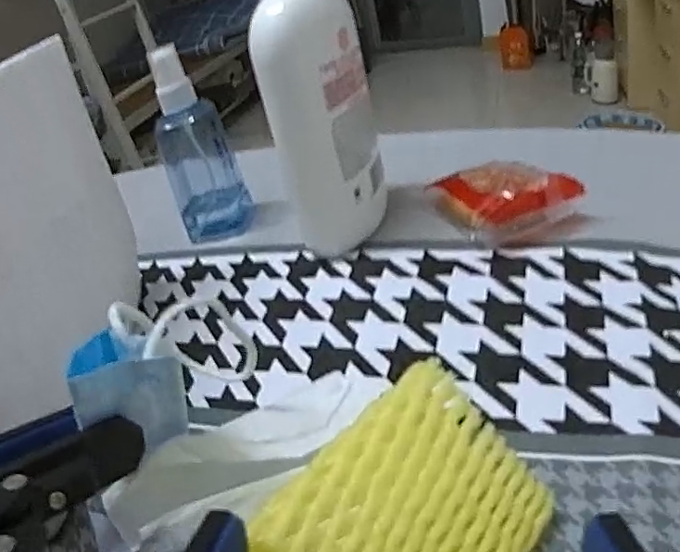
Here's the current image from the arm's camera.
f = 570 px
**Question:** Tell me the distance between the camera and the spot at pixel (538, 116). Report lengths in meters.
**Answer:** 2.3 meters

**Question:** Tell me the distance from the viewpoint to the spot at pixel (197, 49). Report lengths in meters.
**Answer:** 2.8 meters

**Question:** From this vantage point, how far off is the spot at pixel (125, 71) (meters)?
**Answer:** 3.0 meters

